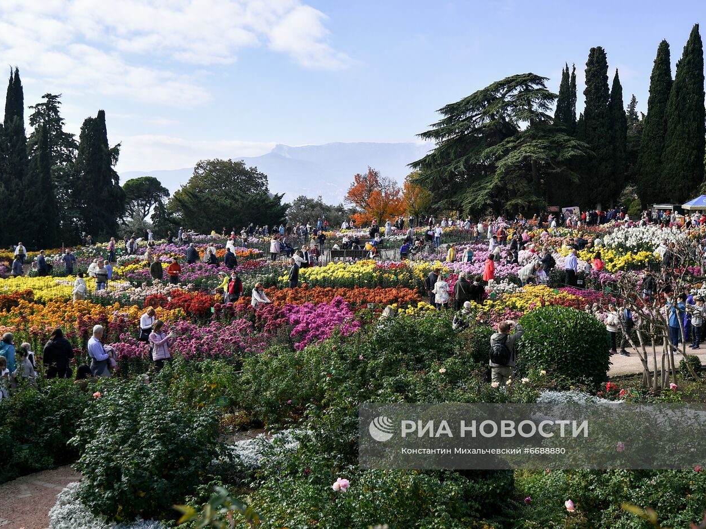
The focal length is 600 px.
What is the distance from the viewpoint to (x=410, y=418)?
5.55 metres

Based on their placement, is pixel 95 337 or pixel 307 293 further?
pixel 307 293

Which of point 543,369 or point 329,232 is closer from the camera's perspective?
point 543,369

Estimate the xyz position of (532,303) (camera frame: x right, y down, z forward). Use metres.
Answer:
(4.06, 0.89, 13.59)

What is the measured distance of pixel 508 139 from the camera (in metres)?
37.3

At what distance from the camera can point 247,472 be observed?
231 inches

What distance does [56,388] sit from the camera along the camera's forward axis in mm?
7645

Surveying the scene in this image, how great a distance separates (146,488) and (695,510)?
4451mm

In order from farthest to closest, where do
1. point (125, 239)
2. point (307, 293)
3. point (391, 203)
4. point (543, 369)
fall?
point (391, 203)
point (125, 239)
point (307, 293)
point (543, 369)

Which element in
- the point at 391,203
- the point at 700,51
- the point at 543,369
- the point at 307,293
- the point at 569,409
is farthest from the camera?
the point at 391,203

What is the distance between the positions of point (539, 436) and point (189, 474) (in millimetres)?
3663

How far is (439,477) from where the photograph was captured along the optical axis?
5161 millimetres

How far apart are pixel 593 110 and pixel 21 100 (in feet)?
118

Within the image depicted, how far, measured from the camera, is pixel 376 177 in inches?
2432

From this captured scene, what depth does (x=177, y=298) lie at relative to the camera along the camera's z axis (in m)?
14.9

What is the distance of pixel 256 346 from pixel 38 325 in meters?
4.87

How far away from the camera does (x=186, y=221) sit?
4468 centimetres

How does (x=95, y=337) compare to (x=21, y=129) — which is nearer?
(x=95, y=337)

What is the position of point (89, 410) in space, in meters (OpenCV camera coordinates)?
(-2.81, 1.57, 6.46)

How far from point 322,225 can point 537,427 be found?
34125 mm

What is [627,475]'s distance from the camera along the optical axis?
497cm

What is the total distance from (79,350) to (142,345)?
121 cm

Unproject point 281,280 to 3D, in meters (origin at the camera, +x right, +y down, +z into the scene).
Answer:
(-2.11, 0.47, 17.85)
